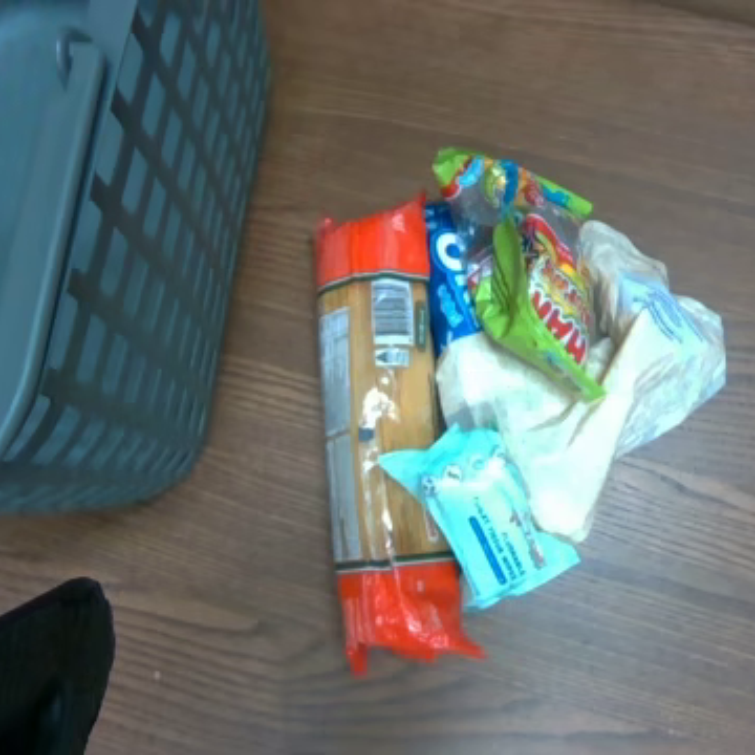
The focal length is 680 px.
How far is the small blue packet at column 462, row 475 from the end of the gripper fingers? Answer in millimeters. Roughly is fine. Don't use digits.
Two hundred ninety-seven millimetres.

